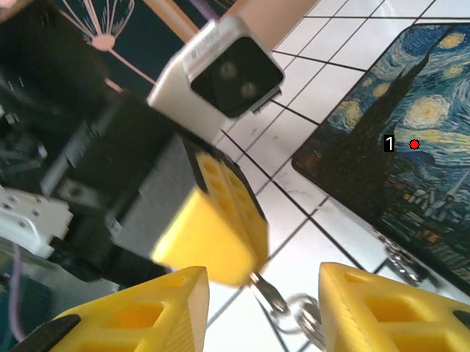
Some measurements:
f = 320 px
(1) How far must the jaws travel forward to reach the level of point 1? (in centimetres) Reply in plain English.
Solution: Still 13.2 cm.
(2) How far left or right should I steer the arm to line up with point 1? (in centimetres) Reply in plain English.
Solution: That's 10.8 cm to the right.
